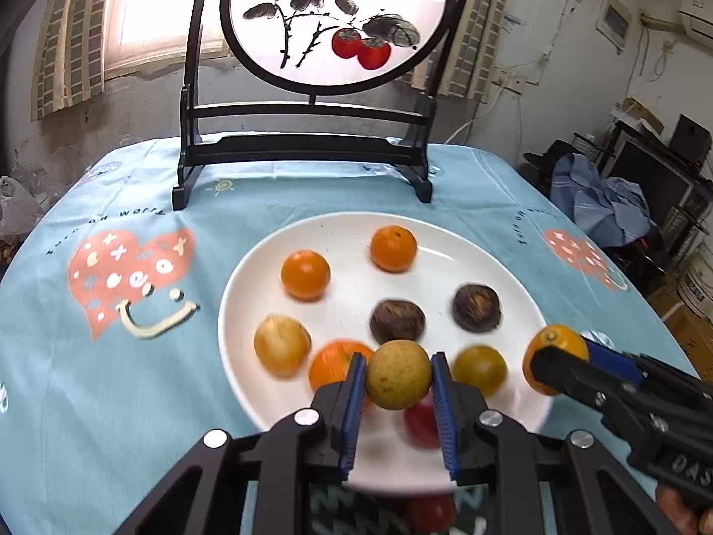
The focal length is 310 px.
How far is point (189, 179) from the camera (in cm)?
31.7
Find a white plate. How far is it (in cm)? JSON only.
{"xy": [390, 466], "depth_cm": 15.5}
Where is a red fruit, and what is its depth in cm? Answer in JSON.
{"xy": [346, 42], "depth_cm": 29.8}
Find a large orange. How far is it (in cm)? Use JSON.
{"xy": [392, 248], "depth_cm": 27.7}
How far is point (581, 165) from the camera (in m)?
0.98
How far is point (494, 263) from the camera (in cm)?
29.6
